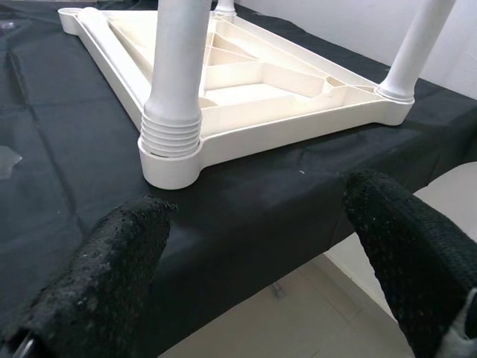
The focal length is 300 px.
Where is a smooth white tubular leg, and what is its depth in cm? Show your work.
Position in the image: (173, 115)
Edge pixels: (152, 75), (200, 80)
Size in pixels = √((200 - 152)² + (80 - 75)²) = 48 px
True size ≈ 3.5 cm
Depth = focal length · true size / size in pixels = 300 · 3.5 / 48 = 21.9 cm
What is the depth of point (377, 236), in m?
0.083
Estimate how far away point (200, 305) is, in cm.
25.8
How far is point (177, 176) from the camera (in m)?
0.261
